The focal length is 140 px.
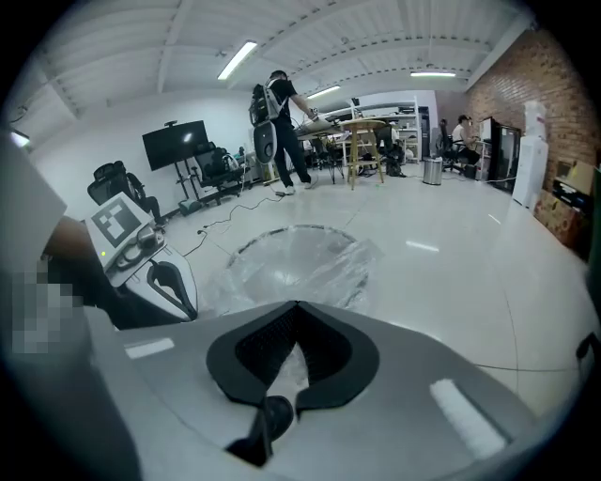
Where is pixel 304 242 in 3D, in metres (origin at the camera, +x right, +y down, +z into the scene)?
(0.010, 0.015, 0.284)

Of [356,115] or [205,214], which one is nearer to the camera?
[205,214]

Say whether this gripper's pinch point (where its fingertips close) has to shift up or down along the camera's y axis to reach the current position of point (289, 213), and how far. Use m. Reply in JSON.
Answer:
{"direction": "up", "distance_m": 0.235}

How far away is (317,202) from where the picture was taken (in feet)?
4.25

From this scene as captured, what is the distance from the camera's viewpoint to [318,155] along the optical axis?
11.865 feet

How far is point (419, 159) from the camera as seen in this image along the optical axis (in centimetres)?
321.7

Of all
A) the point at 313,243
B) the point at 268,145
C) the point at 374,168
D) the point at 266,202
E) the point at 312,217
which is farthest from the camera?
the point at 374,168

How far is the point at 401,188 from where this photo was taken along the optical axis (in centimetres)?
130.9

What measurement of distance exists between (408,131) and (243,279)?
17.015ft

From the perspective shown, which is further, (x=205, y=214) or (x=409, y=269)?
(x=205, y=214)

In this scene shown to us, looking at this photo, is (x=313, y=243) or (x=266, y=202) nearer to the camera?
(x=313, y=243)

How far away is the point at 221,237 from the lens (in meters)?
1.02

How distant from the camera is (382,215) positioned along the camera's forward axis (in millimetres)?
852

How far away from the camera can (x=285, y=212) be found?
3.937 ft

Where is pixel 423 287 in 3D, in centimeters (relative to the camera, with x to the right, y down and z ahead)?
(41.2, 17.6, 37.0)

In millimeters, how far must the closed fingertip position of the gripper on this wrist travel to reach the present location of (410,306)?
438

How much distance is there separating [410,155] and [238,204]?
4539mm

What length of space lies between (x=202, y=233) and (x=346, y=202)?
135.2 cm

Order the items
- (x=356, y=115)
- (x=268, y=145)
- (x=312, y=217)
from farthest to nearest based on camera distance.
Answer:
(x=356, y=115)
(x=268, y=145)
(x=312, y=217)

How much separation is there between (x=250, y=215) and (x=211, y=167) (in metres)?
1.88

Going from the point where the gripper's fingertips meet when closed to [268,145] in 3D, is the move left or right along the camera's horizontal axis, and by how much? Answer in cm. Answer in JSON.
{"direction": "left", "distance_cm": 33.1}

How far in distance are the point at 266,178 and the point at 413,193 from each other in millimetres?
3121

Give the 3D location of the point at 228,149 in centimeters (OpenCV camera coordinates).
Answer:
(-178.4, -214.8, 300.7)

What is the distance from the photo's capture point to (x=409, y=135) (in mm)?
3003

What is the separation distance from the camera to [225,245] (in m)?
0.88

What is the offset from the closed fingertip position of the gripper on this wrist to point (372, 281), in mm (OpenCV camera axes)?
(260, 107, 345)

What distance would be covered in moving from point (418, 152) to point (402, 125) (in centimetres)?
92.5
